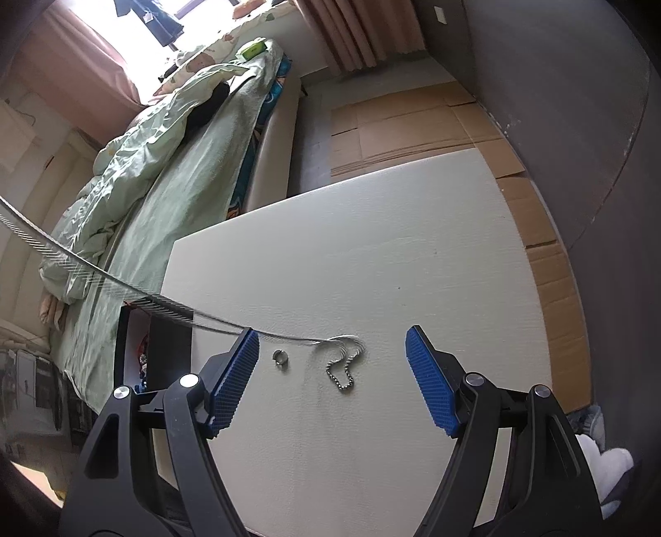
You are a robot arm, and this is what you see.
What distance is there between point (482, 308) and point (396, 234)? (in inches) Answer in a sentence.
Answer: A straight line from point (482, 308) to point (396, 234) would be 3.7 inches long.
Not the pixel distance, the real one: how far is point (495, 156) from point (390, 139)? (in inches) Answer in a sentence.
Answer: The distance separating point (495, 156) and point (390, 139) is roughly 16.2 inches.
What distance is point (405, 120) from the camera at? (in inches) Answer in a sentence.
Answer: From the lens, point (405, 120) is about 35.9 inches away.
Is point (482, 308) more than 4 inches from where the picture was taken? (yes/no)
Answer: Yes
Is it point (322, 134) or point (390, 139) that's farther from the camera? Answer in a sentence.
Answer: Of point (322, 134) and point (390, 139), the one farther from the camera is point (322, 134).
What's the distance from my viewpoint to point (177, 334)? (in inches) Answer in a sentence.
Answer: The distance between the lens and point (177, 334) is 9.5 inches.
For point (396, 234) and point (495, 156), which is farther from the camera? Answer in a sentence.
Answer: Of the pair point (396, 234) and point (495, 156), the one farther out is point (495, 156).
